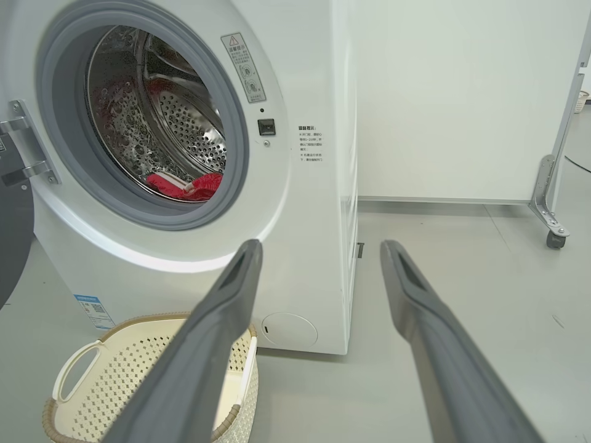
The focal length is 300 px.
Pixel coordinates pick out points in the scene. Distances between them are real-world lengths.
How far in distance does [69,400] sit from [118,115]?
21.17 inches

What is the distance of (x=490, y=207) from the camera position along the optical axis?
1018mm

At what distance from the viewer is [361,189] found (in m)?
1.002

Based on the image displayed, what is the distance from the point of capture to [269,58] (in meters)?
0.319

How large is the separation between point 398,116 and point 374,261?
417 mm

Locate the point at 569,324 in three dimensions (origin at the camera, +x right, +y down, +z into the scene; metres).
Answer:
(0.565, 0.213, 0.584)

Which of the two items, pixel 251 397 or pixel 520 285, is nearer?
pixel 251 397

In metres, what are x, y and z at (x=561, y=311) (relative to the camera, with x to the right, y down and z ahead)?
(0.576, 0.194, 0.616)

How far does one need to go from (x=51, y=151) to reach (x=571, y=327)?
3.265 ft

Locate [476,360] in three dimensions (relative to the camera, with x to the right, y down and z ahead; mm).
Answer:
(37, 29, 60)

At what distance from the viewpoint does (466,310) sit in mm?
645

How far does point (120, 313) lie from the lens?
2.017ft

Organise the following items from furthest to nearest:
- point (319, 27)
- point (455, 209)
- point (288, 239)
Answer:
point (455, 209), point (288, 239), point (319, 27)

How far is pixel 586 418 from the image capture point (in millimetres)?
432

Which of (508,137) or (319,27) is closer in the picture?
(319,27)

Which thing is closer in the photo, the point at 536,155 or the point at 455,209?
the point at 536,155

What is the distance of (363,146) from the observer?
3.018ft

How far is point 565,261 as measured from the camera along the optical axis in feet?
2.446

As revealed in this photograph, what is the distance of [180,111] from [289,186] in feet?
1.617

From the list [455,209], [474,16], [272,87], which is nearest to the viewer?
[272,87]

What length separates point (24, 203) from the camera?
17.53 inches

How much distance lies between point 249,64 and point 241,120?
6.5cm

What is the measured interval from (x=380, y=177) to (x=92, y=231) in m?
0.774
